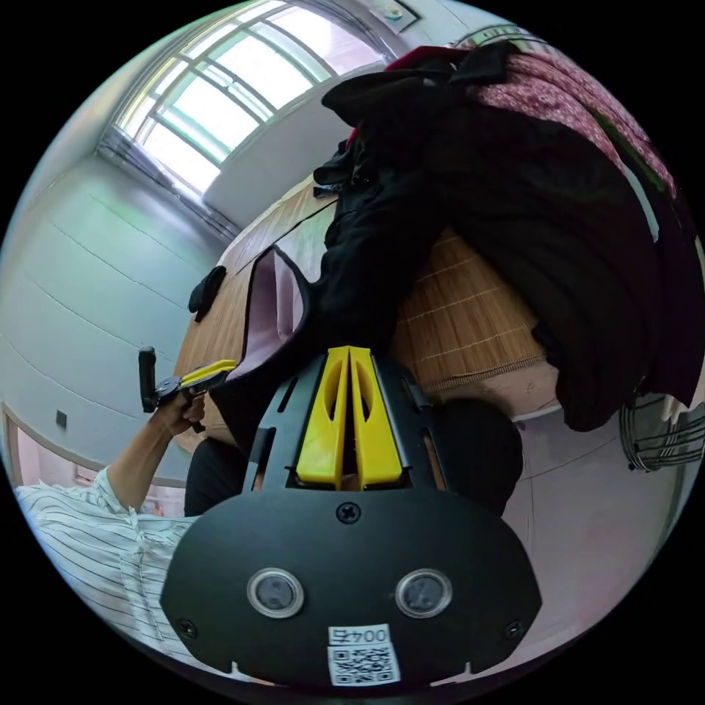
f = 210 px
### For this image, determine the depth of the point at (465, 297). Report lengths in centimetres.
27.9

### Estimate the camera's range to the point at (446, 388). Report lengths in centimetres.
26.1

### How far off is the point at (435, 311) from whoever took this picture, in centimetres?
29.8

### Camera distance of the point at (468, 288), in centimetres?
28.1

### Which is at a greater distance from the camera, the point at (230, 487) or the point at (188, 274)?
point at (188, 274)

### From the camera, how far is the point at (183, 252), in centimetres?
168.5

